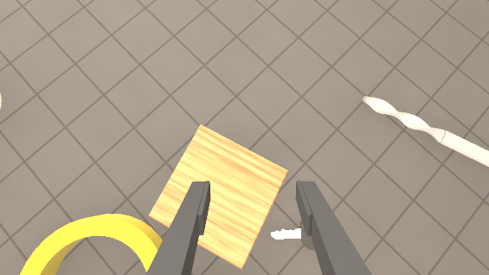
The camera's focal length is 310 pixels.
Operator: remaining end effector advance to the roll of tape @ x=59, y=246, in cm? Round it.
Robot: 3cm
Operator: For a straight-on approach to the roll of tape @ x=59, y=246, what lateral and vertical repositioning does the gripper need first, in cm? Round it.
Robot: left 13cm, down 6cm
Operator: Robot hand: nearer to the point at x=401, y=141 or to the cube @ x=231, y=193?
Robot: the cube @ x=231, y=193
Operator: In the image from the wrist camera, what shift lines the gripper up on the point at x=288, y=71, in cm? Round it.
Robot: right 3cm, up 5cm
Operator: With a tolerance of 2cm, is the gripper pointed at the point at x=321, y=134? Yes or no?
Robot: no
